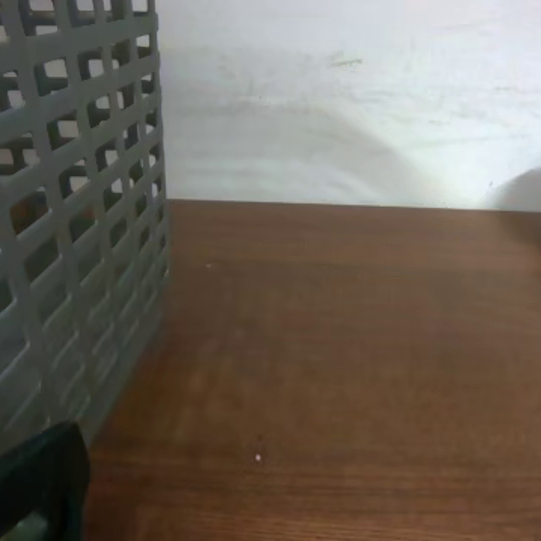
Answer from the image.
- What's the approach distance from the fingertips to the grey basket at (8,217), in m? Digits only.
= 0.103
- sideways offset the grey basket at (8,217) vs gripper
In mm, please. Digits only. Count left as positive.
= 123
